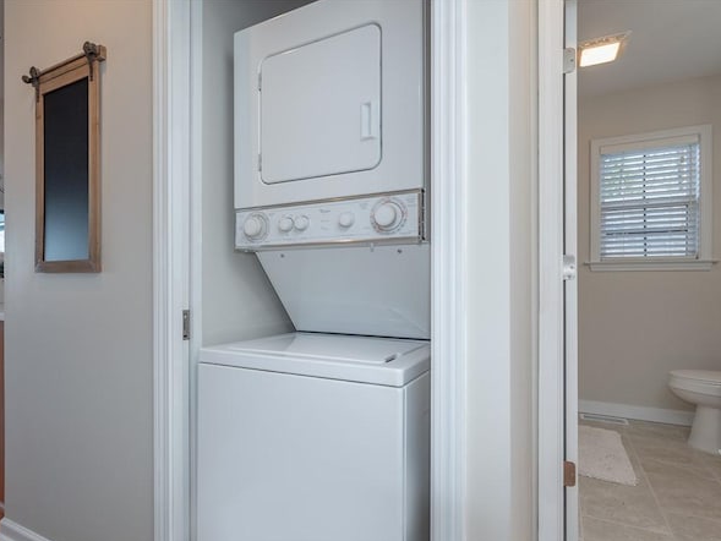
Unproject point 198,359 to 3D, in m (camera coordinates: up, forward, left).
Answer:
(-0.28, 1.33, 0.51)

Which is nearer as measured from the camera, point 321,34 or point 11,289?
point 321,34

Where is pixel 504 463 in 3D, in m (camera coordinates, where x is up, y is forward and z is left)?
(-0.40, 0.88, -0.30)

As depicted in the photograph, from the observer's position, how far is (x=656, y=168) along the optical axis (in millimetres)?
3387

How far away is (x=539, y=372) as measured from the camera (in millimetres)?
1406

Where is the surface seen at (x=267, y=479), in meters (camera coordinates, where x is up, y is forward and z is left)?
(-0.55, 1.11, 0.25)

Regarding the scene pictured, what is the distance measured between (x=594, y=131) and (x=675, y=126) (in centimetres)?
54

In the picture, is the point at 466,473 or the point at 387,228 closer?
the point at 466,473

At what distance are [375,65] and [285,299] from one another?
0.86m

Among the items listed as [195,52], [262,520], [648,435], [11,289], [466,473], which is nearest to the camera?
[466,473]

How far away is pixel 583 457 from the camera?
2.70 m

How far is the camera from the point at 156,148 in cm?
132

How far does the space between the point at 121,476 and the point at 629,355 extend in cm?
362

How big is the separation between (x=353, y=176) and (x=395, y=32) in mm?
384

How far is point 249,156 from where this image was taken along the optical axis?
1.36 m

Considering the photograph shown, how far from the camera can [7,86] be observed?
5.97 feet

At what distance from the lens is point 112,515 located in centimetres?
145

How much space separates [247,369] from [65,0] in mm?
1614

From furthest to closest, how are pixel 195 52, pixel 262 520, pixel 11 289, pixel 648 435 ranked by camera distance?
pixel 648 435 > pixel 11 289 > pixel 195 52 > pixel 262 520

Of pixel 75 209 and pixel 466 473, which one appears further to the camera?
pixel 75 209

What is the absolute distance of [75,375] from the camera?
1.56 meters

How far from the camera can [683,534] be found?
193 cm

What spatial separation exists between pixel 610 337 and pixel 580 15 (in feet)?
7.89
